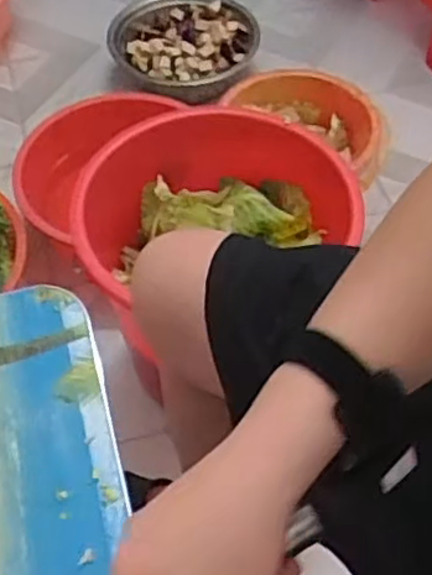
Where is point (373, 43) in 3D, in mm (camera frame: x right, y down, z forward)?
(316, -486, 1546)

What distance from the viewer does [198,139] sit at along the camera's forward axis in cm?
99.5

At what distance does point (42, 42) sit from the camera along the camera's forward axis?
5.055ft

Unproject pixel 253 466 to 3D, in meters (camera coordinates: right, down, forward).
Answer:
(0.017, 0.082, 0.343)

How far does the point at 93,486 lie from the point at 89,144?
2.728 ft

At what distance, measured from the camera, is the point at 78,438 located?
0.566m

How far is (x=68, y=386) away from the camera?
0.594m

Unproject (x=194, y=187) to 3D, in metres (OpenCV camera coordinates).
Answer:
(-0.027, -0.133, 1.033)

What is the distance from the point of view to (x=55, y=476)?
21.51 inches

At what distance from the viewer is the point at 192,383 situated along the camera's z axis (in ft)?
2.171

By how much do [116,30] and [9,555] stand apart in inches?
45.98

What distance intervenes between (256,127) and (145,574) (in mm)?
739

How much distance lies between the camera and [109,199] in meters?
1.028

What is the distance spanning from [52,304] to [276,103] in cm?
66.1

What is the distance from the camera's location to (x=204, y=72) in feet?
4.581

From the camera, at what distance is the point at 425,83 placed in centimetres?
155.5

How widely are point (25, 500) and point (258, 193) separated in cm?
56.9

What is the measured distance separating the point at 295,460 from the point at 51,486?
26.1 cm
